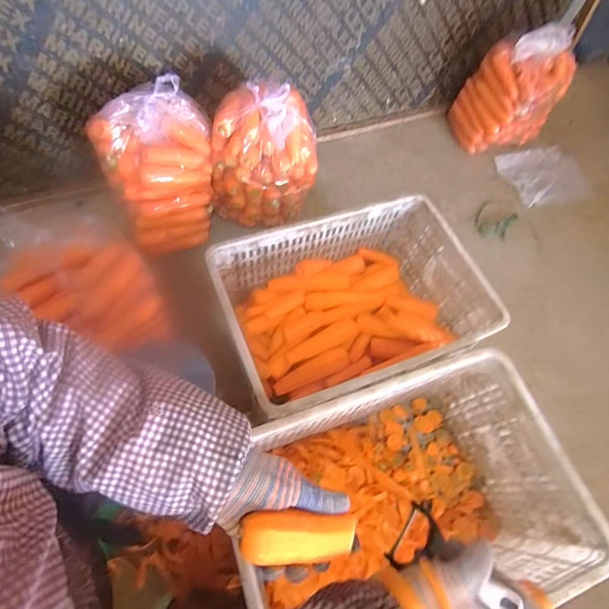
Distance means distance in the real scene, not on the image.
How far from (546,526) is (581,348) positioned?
502 mm

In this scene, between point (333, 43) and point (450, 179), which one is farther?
point (450, 179)

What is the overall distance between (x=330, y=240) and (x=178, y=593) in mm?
730

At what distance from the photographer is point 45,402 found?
0.30 metres

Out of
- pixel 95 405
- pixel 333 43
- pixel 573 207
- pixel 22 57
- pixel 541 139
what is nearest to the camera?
pixel 95 405

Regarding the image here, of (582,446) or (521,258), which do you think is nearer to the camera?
(582,446)

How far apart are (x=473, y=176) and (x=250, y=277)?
80.9 centimetres

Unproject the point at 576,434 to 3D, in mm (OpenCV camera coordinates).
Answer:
(629, 301, 876)

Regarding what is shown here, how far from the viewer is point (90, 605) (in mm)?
325

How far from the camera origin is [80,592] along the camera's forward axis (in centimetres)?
32.7

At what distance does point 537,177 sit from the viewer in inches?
46.50

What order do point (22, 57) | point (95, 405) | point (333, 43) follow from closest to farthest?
point (95, 405) → point (22, 57) → point (333, 43)

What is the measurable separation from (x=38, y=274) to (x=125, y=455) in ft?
1.56

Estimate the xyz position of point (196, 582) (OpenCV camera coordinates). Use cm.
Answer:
(-19.6, 50.1, 68.4)

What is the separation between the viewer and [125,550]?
682 mm

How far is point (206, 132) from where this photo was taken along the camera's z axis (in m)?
0.82

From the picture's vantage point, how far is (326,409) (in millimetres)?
572

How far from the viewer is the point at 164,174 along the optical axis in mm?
766

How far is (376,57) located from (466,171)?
43.5 cm

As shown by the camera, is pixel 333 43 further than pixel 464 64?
No

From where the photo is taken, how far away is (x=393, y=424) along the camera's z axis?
83.2 centimetres

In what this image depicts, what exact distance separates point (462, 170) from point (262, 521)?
1193 mm

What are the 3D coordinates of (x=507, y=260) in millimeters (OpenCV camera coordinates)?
(568, -123, 1061)
